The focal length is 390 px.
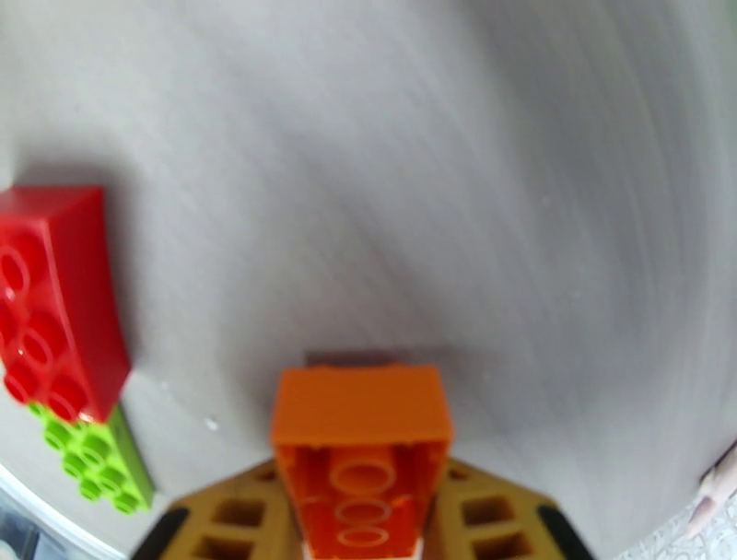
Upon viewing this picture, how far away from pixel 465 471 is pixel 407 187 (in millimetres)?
62

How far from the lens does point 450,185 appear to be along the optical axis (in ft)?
0.215

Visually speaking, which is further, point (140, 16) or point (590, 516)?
point (590, 516)

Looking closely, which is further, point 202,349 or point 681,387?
point 681,387

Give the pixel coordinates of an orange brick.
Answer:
[362, 432]

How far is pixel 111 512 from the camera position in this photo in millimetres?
123

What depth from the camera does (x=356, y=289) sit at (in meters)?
0.074

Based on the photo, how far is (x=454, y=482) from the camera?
0.241 feet

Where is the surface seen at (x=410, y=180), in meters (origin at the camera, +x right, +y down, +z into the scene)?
(0.008, -0.018, 0.065)

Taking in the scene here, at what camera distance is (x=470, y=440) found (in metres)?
0.101

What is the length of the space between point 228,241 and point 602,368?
10.3 cm

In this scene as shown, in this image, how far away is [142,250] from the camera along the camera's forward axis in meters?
0.066

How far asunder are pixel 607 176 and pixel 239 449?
114 millimetres

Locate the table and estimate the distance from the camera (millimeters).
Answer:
[441, 138], 61 millimeters

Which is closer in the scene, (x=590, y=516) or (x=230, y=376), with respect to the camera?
(x=230, y=376)

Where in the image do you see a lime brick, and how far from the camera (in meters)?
[92, 460], 0.082 meters

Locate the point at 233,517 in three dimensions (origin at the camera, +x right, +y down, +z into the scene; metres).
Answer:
(-0.029, 0.051, 0.069)

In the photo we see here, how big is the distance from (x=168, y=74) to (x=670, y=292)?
0.131m

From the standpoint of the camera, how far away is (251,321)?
0.249 ft

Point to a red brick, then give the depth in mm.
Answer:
[50,304], 51 mm

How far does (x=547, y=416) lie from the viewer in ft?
0.329
